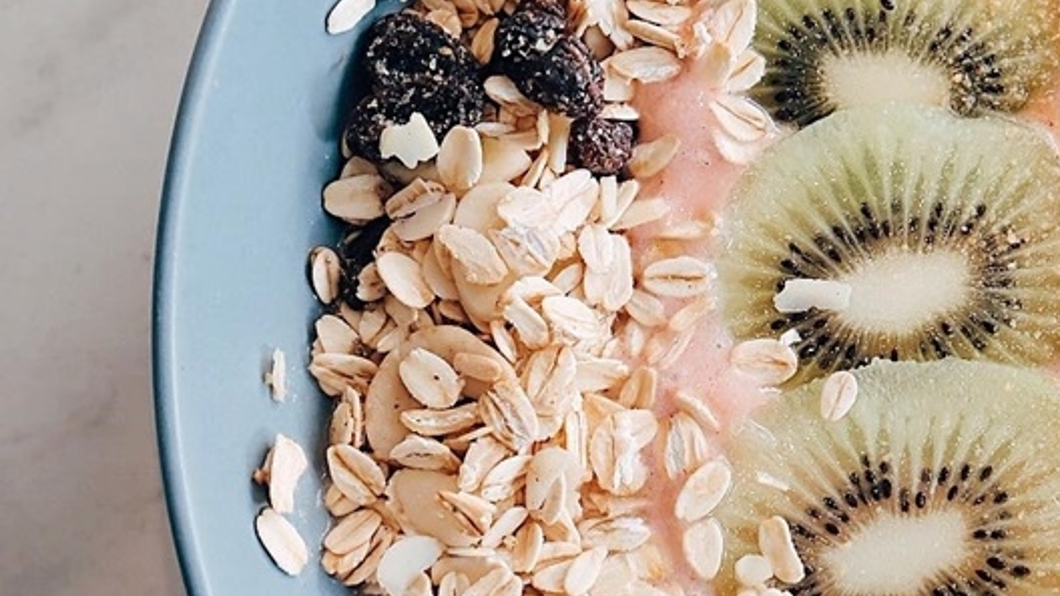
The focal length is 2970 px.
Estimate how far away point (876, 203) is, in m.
0.352
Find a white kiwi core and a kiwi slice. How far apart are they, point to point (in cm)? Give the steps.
White kiwi core: pixel (898, 552), depth ≈ 35.7 cm
Kiwi slice: pixel (928, 520), depth ≈ 35.5 cm
Difference in the image plane ≈ 0.5 cm
Depth difference = 35.7 - 35.5 = 0.2 cm
Distance = sqrt(difference in the image plane^2 + depth difference^2) = sqrt(0.5^2 + 0.2^2) = 0.5 cm
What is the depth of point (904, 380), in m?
0.351
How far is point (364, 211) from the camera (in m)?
0.349
